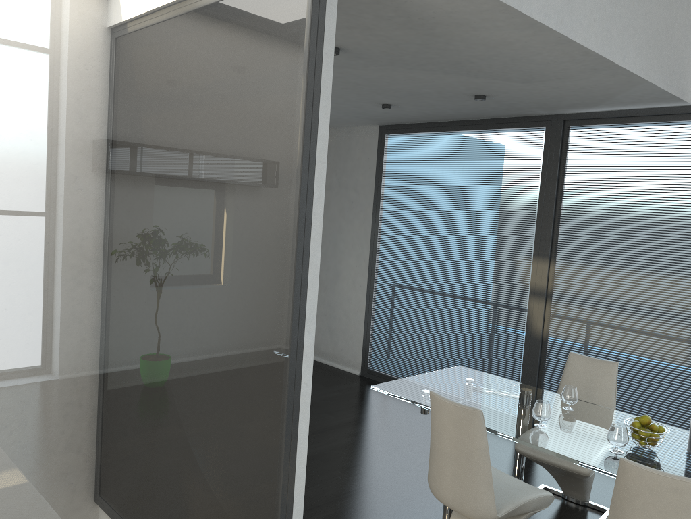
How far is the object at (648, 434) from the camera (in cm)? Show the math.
Edge pixels: (624, 420), (668, 432)
True size ≈ 22.9 cm
Size in the image = √((668 - 624)² + (432 - 420)²) = 46 px
Focal length ≈ 600 px
Depth = focal length · true size / size in the image = 600 · 22.9 / 46 = 298.7 cm
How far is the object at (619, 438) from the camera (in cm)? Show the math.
Edge pixels: (618, 421), (618, 454)
True size ≈ 15.8 cm
Size in the image = 454 - 421 = 33 px
Depth = focal length · true size / size in the image = 600 · 15.8 / 33 = 287.3 cm
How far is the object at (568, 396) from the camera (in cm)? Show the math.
Edge pixels: (569, 385), (569, 411)
True size ≈ 15.1 cm
Size in the image = 411 - 385 = 26 px
Depth = focal length · true size / size in the image = 600 · 15.1 / 26 = 348.5 cm
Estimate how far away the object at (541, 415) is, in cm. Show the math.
Edge pixels: (541, 399), (541, 428)
True size ≈ 15.2 cm
Size in the image = 428 - 399 = 29 px
Depth = focal length · true size / size in the image = 600 · 15.2 / 29 = 314.5 cm
